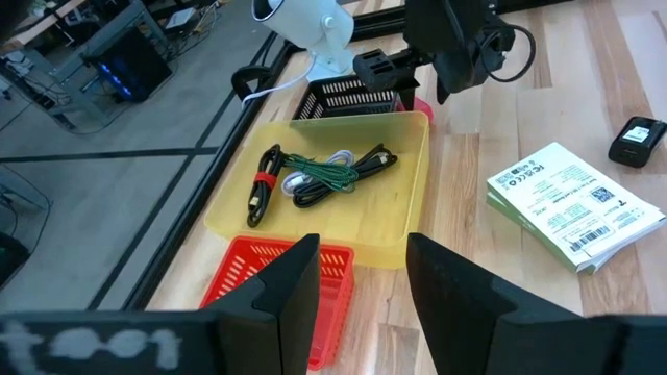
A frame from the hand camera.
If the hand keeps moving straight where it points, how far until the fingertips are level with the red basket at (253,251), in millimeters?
248 mm
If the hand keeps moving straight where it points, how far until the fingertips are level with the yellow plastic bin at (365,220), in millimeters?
278 mm
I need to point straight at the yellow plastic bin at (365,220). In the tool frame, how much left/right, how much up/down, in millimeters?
right by 25 mm and down by 119 mm
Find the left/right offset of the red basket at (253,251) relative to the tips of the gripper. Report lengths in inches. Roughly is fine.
left by 4 in
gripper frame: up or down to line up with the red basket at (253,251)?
down
